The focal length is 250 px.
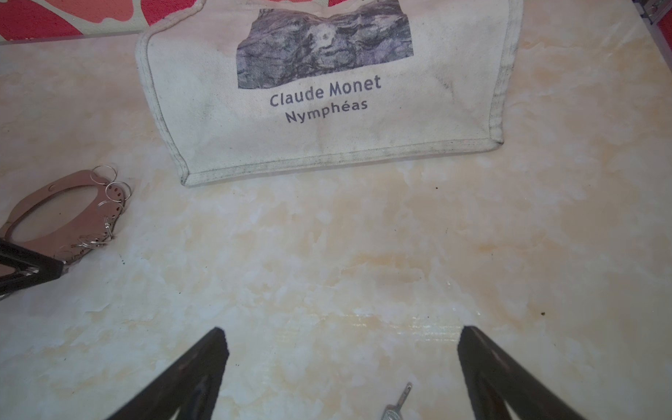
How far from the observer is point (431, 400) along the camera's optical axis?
0.192 metres

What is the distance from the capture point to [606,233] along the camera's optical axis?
0.210 metres

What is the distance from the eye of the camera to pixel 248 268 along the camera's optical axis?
0.822 feet

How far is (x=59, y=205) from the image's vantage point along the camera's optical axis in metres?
0.316

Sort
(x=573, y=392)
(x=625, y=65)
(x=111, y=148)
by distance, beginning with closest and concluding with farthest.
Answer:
(x=573, y=392) → (x=625, y=65) → (x=111, y=148)

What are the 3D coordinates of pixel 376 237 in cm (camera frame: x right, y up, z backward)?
(4.0, -2.4, -24.1)

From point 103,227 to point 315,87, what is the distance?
0.287m

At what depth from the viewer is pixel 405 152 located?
0.836 ft

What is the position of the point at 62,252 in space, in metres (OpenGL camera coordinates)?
(-0.305, -0.044, -0.284)

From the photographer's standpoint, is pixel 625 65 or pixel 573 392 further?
pixel 625 65

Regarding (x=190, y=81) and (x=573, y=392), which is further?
(x=190, y=81)

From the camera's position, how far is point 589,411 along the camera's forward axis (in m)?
0.175

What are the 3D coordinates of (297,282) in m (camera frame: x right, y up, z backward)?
(-0.036, -0.065, -0.238)

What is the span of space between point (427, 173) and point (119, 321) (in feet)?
1.119

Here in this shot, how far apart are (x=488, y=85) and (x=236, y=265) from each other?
29.8 centimetres

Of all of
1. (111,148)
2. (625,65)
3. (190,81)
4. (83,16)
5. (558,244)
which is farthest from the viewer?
(83,16)

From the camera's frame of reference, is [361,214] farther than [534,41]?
No

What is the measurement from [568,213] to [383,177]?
172 millimetres

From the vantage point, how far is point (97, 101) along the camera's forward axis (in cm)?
37.6

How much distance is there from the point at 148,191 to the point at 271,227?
0.169m

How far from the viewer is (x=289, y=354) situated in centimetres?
21.9

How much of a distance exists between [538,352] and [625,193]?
0.536ft

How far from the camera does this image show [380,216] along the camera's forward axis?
24.7cm
